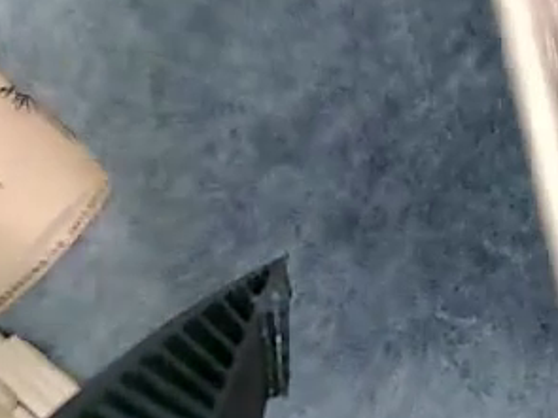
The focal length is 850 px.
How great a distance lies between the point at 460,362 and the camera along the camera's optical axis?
260 millimetres

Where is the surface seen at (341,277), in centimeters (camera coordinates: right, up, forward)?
(1.9, -2.1, 26.6)

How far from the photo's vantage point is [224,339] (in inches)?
4.66

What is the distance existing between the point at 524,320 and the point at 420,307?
0.031 m

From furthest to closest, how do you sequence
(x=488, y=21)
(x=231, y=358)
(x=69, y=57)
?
(x=69, y=57)
(x=488, y=21)
(x=231, y=358)

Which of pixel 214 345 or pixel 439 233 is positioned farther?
pixel 439 233

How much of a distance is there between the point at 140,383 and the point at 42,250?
0.468 ft

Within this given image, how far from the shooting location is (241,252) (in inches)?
10.77

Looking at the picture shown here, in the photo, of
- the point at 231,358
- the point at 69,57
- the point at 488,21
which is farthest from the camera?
the point at 69,57

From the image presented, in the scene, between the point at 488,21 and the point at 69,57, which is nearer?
the point at 488,21

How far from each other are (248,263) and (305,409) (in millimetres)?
49

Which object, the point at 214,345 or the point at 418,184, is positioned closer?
the point at 214,345

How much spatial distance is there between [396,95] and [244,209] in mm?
60

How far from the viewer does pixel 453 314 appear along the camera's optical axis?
259 mm

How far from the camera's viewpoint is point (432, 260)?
25.8 centimetres

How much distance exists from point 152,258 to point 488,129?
115 mm

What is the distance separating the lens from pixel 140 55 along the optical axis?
0.902ft

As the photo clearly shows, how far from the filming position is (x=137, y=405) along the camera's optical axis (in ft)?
0.335

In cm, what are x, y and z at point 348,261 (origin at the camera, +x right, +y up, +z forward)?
(2.2, -1.6, 26.5)

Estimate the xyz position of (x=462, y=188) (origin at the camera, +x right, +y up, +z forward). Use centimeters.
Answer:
(5.5, 0.6, 25.3)

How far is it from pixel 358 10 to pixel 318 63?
20 millimetres

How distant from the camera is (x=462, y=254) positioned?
25.6 centimetres

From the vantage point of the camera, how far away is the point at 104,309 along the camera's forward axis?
28.8cm
